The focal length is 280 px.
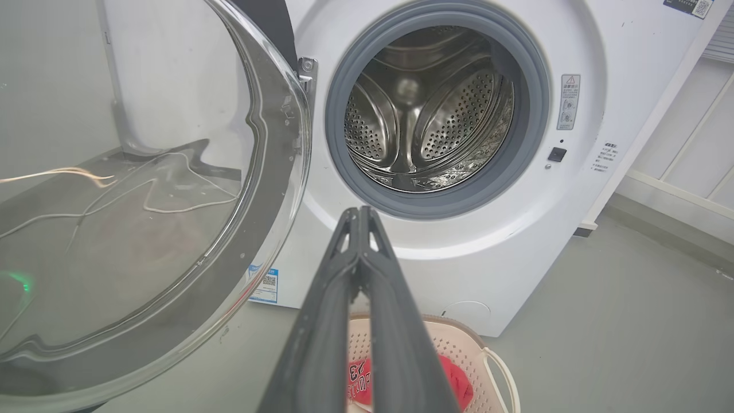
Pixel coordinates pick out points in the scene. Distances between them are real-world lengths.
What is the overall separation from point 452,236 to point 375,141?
16.15 inches

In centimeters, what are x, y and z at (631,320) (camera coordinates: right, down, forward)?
(82.5, 37.9, 83.1)

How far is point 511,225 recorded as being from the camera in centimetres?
51.7

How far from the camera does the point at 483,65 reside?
726 mm

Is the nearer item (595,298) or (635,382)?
(635,382)

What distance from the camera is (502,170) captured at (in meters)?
0.480

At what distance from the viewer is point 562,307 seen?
2.750ft

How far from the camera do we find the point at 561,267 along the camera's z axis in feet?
3.288

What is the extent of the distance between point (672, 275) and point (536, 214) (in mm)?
1147

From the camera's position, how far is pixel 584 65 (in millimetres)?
382

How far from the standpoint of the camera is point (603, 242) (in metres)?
1.214

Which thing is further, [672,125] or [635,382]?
[672,125]

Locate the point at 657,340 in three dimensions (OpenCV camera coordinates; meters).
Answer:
(0.864, 0.420, 0.779)

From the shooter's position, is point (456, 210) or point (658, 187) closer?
point (456, 210)

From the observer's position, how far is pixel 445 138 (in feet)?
2.743

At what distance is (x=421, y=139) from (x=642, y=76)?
0.522 meters

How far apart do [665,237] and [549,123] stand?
5.149ft
